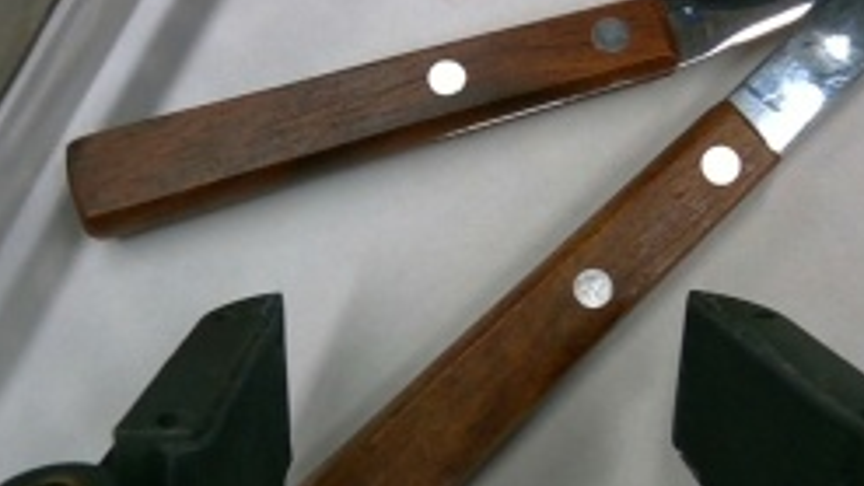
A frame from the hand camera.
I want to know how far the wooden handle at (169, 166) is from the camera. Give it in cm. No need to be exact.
About 12 cm from the camera.

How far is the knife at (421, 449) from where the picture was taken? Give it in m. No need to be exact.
Roughly 0.11 m.

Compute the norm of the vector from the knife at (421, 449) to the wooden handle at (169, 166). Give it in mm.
58 mm

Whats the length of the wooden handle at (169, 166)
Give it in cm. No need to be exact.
10 cm.

